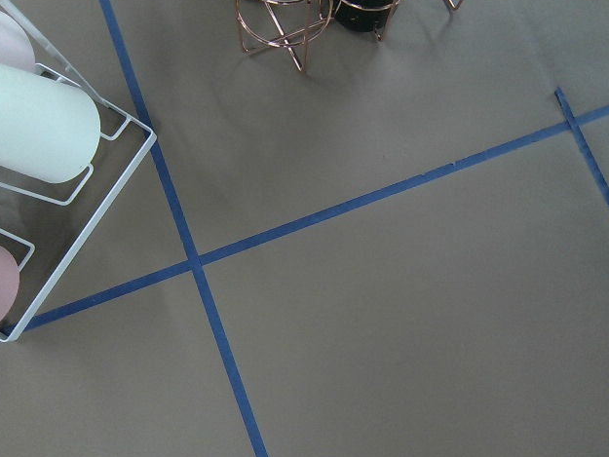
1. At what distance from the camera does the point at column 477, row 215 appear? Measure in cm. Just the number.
43.6
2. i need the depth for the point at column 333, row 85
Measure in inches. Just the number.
17.7
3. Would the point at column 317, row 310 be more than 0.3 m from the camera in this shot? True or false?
true
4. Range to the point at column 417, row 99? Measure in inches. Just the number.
17.8
